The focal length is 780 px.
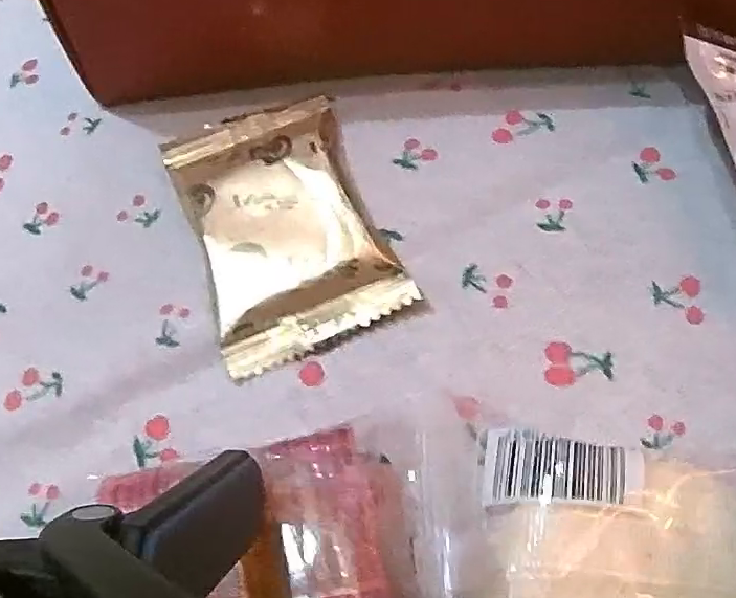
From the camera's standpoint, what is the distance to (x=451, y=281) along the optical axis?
0.204 m

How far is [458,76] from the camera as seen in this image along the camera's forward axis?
235mm

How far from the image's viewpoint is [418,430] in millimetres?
187

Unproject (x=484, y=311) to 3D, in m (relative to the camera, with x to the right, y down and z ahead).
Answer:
(0.030, 0.003, 0.199)

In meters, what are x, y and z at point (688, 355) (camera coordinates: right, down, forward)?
(0.082, 0.015, 0.189)

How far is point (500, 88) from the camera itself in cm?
23.2

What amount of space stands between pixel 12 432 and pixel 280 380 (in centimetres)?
7.7

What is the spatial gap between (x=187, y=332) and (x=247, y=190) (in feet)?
0.136

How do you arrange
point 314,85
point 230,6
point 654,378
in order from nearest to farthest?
point 654,378
point 230,6
point 314,85

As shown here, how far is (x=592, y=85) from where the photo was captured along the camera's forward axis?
23.0 cm

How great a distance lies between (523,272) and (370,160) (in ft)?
0.184

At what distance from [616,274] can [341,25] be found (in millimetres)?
105

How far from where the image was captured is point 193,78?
0.234 metres

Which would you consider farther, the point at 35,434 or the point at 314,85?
the point at 314,85

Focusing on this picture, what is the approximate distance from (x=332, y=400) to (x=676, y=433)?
0.086m

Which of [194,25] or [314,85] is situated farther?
[314,85]

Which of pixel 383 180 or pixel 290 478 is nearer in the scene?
pixel 290 478

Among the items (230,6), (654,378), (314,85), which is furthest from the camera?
(314,85)

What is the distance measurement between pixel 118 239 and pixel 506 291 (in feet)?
0.365

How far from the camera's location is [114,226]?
22.2cm

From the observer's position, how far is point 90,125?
0.241 meters

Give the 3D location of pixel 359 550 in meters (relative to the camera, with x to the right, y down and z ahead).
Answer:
(-0.003, 0.051, 0.154)

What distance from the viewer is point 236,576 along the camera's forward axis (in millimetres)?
152
